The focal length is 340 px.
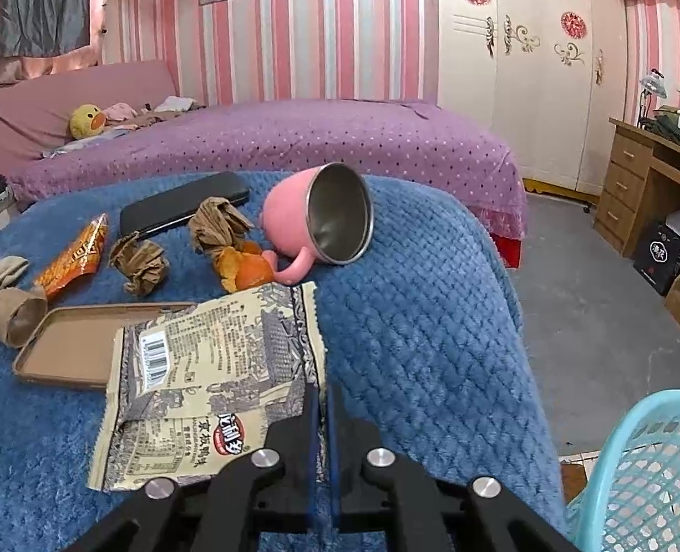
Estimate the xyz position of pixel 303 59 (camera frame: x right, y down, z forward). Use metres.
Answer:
(-0.274, -1.832, 2.454)

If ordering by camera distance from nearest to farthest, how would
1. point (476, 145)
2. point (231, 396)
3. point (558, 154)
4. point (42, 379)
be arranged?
point (231, 396) < point (42, 379) < point (476, 145) < point (558, 154)

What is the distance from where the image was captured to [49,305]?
8.81 inches

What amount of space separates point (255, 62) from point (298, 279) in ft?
9.771

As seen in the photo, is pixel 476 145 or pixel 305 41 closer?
pixel 476 145

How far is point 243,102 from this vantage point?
2590 millimetres

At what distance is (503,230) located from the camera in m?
0.951

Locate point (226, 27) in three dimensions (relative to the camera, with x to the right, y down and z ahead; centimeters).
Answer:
(-93.2, -219.4, 228.3)

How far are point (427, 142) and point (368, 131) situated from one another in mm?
174

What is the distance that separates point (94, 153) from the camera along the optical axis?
1078mm

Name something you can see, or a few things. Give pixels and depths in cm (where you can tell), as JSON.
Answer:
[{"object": "cup", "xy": [313, 227]}, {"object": "beige wrapper", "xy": [208, 371], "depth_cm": 14.4}, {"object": "light blue basket", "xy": [662, 493]}, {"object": "tray", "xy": [80, 343], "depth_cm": 18.8}]

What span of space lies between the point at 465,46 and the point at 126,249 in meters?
2.386

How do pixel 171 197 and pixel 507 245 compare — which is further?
pixel 507 245

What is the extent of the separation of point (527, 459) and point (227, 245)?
0.787ft

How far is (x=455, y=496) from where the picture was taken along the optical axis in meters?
0.067

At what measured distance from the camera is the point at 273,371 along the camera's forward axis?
0.137m

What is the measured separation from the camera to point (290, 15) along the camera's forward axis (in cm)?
222.4

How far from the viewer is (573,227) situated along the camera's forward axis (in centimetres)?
174.7
